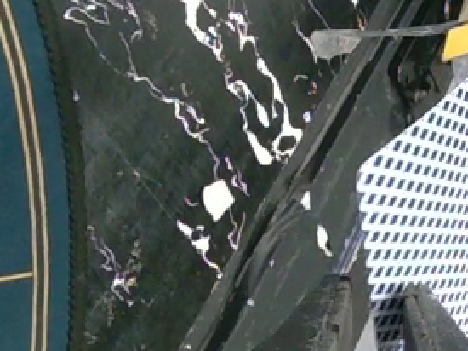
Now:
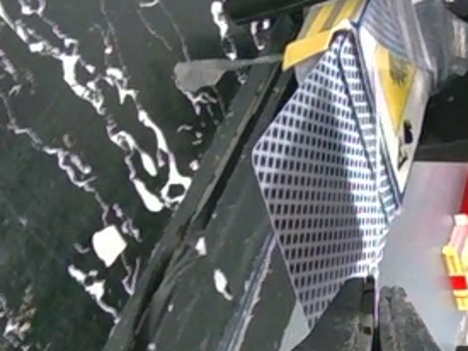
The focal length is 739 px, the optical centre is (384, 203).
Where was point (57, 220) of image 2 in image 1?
[169, 172]
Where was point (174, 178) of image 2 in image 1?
[286, 129]
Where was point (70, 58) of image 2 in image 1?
[193, 1]
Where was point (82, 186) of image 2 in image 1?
[196, 137]
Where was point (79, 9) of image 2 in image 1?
out of view
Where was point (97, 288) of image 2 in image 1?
[203, 243]
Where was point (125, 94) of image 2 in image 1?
[245, 40]
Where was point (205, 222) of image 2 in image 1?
[311, 175]
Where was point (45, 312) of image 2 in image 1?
[151, 266]
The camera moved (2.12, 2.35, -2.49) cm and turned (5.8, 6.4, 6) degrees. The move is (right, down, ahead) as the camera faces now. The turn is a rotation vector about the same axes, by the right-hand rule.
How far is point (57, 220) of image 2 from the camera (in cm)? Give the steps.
Same point in image 1: (169, 172)
Lens distortion: small
Without the rotation = (169, 172) rotated by (-5.8, -6.4, -6) degrees = (77, 275)
Disparity in y = 275 - 220 = 55 px
Pixels from centre = 275 - 203 = 72 px
Depth = (focal length * move down - pixels from centre * move ahead) / disparity = (739 * 2.35 - 72 * (-2.49)) / 55 = (1736.65 - (-179.28)) / 55 = 1915.93 / 55 = 34.8 cm
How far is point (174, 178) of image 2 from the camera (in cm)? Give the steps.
Same point in image 1: (286, 129)
Lens distortion: small
Without the rotation = (286, 129) rotated by (-5.8, -6.4, -6) degrees = (198, 218)
Disparity in y = 218 - 178 = 40 px
Pixels from centre = 218 - 203 = 15 px
Depth = (focal length * move down - pixels from centre * move ahead) / disparity = (739 * 2.35 - 15 * (-2.49)) / 40 = (1736.65 - (-37.35)) / 40 = 1774 / 40 = 44.4 cm
